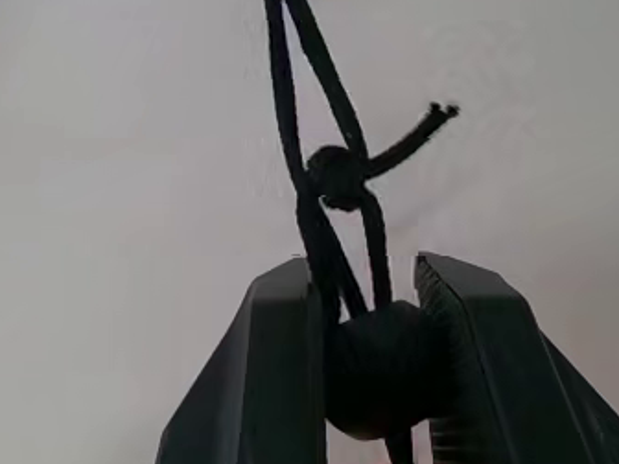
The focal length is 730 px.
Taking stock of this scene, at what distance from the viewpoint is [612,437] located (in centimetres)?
6.6

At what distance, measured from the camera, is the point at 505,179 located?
5.13 inches

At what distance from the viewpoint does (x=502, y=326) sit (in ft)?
0.250

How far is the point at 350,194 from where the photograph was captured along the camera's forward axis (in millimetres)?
102

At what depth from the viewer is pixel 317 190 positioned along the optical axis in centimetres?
10.2

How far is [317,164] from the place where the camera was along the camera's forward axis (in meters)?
0.103

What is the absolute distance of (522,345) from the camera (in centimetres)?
7.4

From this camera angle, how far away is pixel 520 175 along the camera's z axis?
12.9 cm

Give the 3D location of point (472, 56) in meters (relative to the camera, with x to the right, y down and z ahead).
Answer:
(0.032, -0.035, 0.145)

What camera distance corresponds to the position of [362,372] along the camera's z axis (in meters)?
0.084
